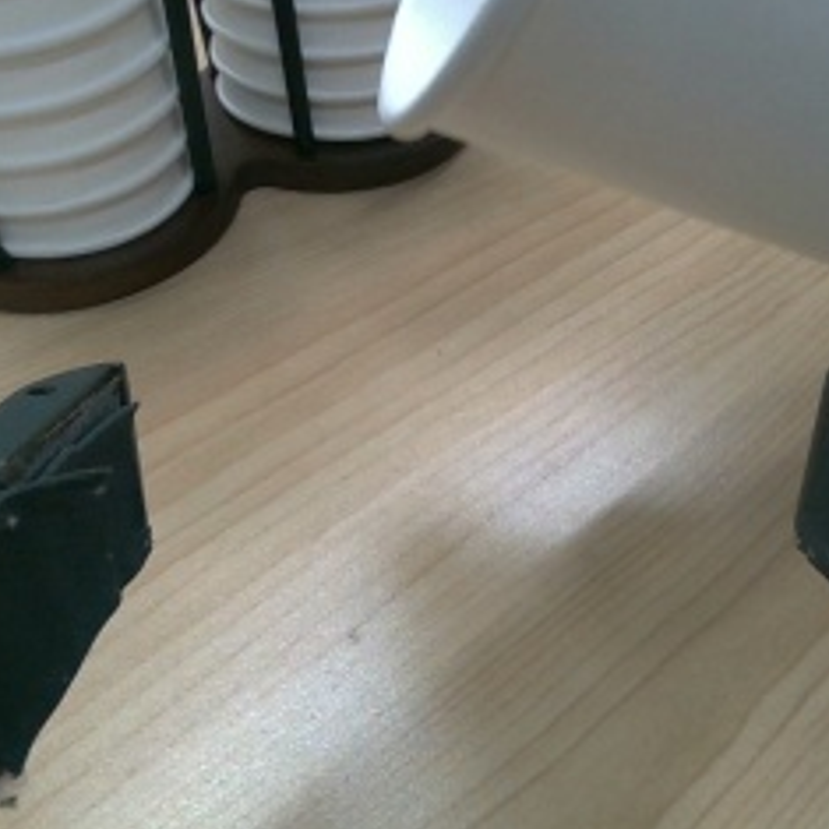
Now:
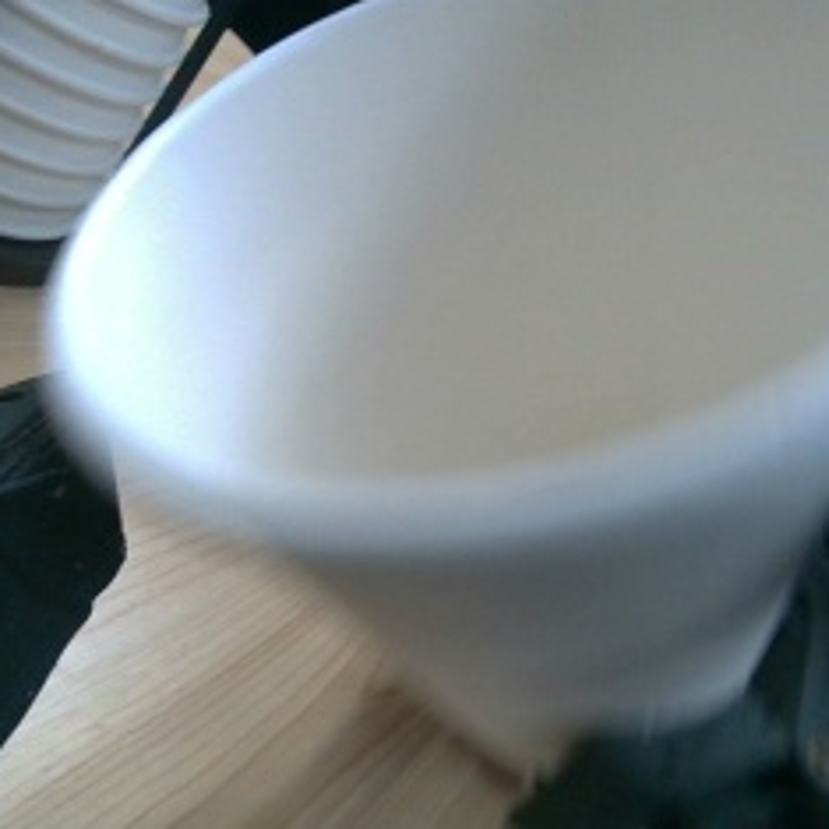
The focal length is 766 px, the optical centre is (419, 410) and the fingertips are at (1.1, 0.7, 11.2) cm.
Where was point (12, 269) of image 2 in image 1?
[402, 164]
